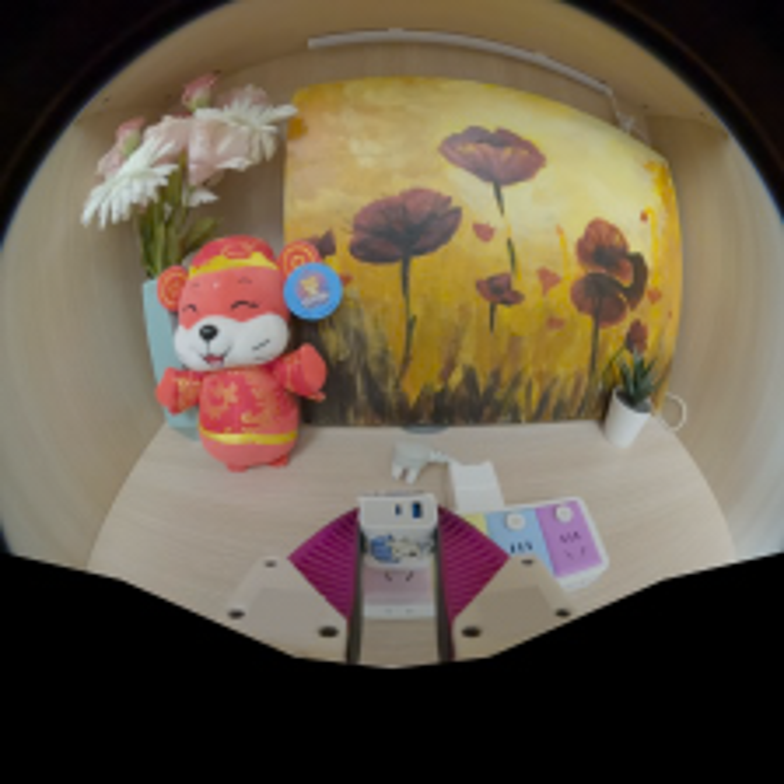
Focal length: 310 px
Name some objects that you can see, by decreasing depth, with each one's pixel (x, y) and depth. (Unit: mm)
- small potted plant: [628, 414], 265 mm
- poppy flower painting: [495, 250], 258 mm
- white plug: [407, 460], 257 mm
- light blue vase: [159, 320], 235 mm
- white power adapter: [474, 488], 228 mm
- red plush toy: [232, 334], 217 mm
- colorful power strip: [565, 537], 179 mm

